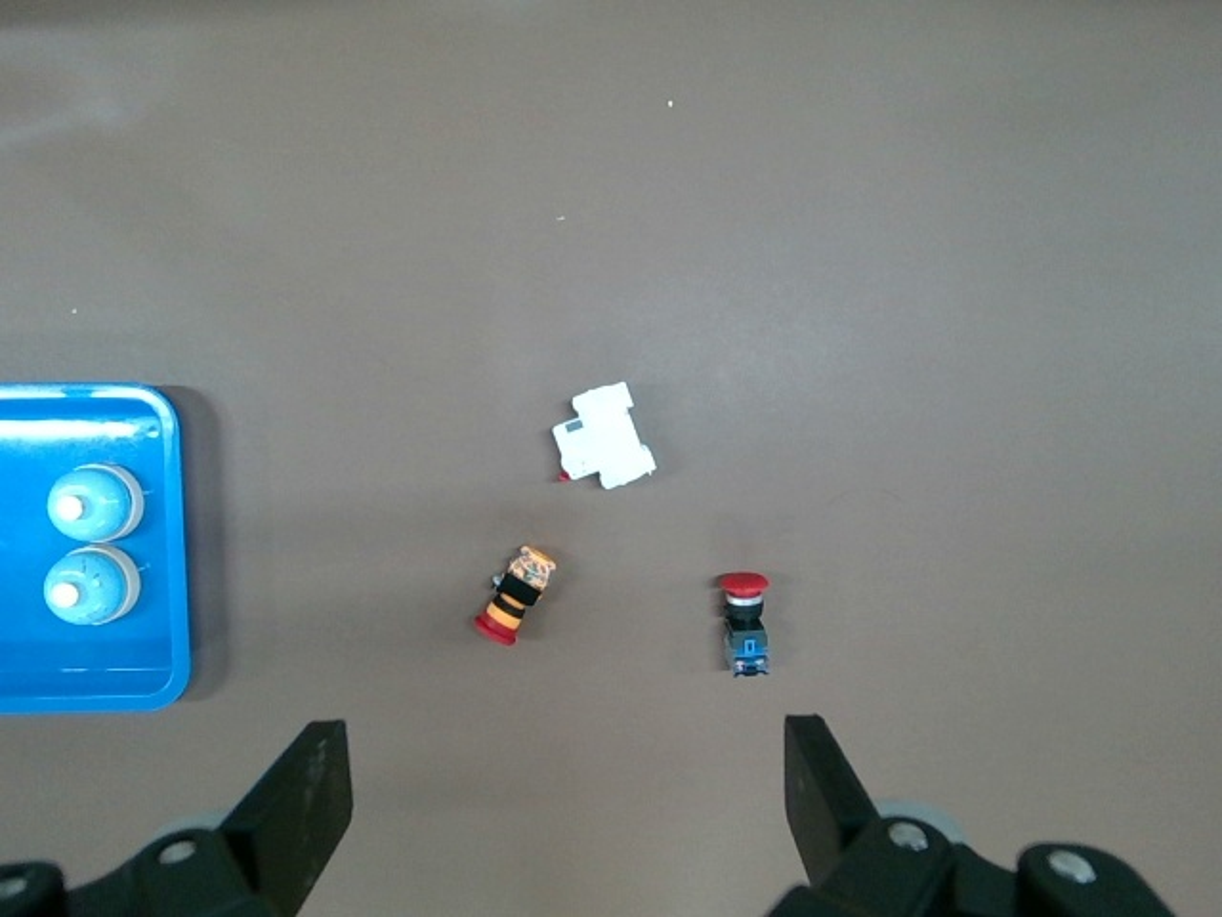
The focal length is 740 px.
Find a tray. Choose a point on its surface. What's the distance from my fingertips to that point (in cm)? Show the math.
Where the fingertips would meet: pixel (566, 730), depth ≈ 16.4 cm
Tray: pixel (128, 663), depth ≈ 61.6 cm
Ahead = object depth - fingertip depth = 61.6 - 16.4 = 45.2 cm
Right of the fingertips ≈ -39.9 cm
Down from the fingertips ≈ 11.1 cm
Distance = √(ahead² + right² + down²) = √(45.2² + (-39.9)² + 11.1²) = 61.3 cm
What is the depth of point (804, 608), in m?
0.622
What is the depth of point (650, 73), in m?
0.590
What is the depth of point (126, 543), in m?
0.609
